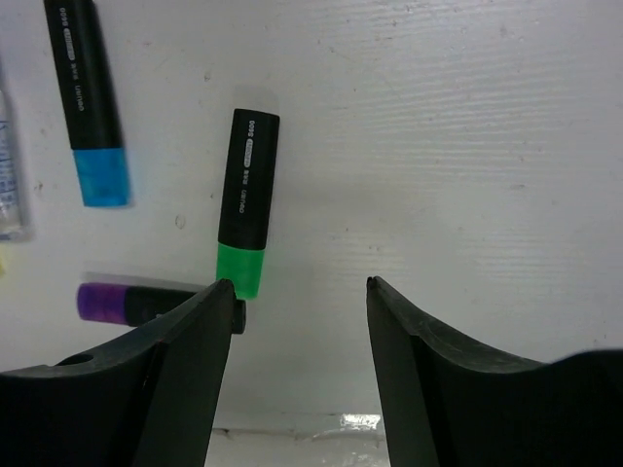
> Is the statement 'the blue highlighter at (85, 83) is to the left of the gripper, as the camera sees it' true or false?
True
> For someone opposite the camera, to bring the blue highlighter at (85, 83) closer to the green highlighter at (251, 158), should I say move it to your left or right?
Left
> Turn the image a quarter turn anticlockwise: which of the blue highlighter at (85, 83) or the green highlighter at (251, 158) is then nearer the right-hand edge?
The green highlighter
